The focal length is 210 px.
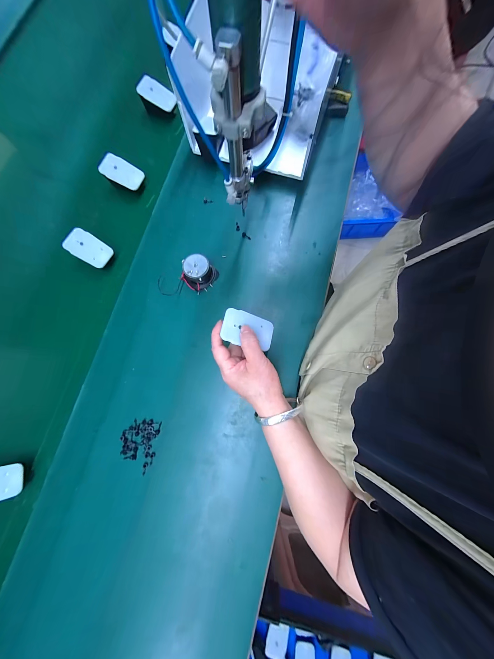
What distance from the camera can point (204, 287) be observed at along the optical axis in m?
0.372

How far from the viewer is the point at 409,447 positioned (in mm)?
166

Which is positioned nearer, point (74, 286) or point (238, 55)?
point (238, 55)

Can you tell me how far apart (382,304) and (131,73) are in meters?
0.815

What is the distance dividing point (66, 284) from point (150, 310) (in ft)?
0.643

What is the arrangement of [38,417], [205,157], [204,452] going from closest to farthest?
1. [204,452]
2. [38,417]
3. [205,157]

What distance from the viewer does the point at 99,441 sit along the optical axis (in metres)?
0.328

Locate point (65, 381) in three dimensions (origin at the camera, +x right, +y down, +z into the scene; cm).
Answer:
(-32.7, 9.4, 38.3)

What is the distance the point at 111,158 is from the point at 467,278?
56.0 cm

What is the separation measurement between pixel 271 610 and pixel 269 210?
31.99 inches

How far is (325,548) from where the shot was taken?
0.783 ft

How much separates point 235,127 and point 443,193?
0.220 meters

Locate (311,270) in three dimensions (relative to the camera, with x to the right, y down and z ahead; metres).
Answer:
(0.114, -0.105, 0.377)

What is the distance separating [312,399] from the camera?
10.24 inches

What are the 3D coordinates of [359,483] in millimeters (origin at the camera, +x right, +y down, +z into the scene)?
(104, 141, 195)

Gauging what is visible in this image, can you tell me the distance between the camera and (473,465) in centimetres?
13.4

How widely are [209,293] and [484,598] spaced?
1.268 feet

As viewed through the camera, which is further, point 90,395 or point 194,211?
point 194,211

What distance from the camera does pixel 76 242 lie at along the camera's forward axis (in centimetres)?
36.3

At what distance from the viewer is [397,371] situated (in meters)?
0.198

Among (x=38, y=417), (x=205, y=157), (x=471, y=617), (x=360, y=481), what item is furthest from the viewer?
(x=205, y=157)

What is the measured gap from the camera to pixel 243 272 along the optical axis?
0.382 meters

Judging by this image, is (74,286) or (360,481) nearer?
(360,481)
